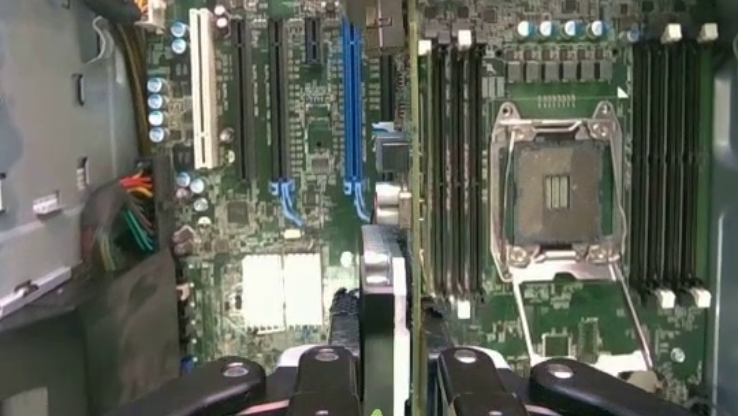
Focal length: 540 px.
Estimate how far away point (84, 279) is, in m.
0.22
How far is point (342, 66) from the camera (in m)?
0.30
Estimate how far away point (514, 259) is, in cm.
30.5
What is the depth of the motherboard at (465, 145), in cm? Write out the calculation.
Real size ~ 31.5 cm
Edges: (157, 142), (709, 149)
Size in pixels = sqrt((709 - 157)**2 + (149 - 142)**2) = 552 px
Depth = focal length * real size / size in pixels = 540 * 31.5 / 552 = 30.8 cm
